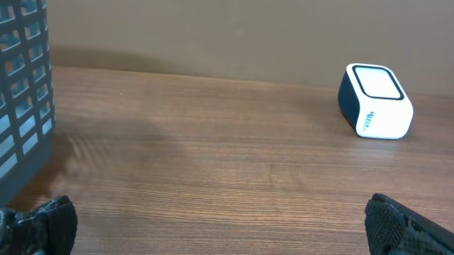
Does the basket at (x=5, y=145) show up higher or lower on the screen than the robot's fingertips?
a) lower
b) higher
b)
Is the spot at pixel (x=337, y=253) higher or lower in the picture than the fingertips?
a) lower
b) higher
a)
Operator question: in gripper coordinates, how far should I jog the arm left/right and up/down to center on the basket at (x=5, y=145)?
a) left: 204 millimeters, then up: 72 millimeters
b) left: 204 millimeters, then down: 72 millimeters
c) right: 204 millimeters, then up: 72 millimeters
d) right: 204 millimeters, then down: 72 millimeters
b)
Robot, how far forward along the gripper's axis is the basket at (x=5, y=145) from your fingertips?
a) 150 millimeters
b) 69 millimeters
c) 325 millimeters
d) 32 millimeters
a)
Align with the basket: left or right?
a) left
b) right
a)
